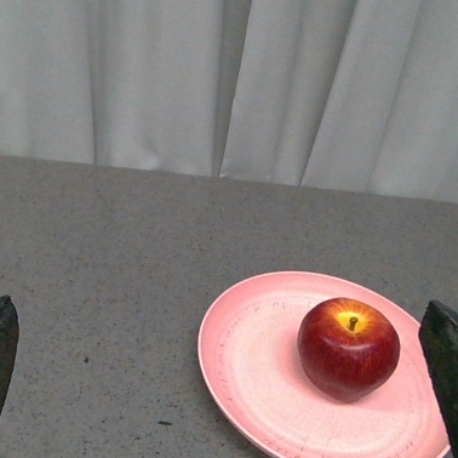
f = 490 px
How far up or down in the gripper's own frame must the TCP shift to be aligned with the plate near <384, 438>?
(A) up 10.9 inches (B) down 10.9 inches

(B)

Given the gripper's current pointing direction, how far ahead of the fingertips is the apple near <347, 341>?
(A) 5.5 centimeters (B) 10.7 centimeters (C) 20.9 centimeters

(C)

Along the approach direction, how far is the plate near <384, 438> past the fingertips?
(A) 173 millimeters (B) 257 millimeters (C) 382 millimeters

(A)

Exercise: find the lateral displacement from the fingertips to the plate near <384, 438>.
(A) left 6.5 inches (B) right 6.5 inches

(B)

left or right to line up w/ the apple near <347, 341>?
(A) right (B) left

(A)

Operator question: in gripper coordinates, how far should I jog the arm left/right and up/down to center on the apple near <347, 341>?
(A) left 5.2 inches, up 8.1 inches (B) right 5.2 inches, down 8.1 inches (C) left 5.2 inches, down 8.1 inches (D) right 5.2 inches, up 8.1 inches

(B)

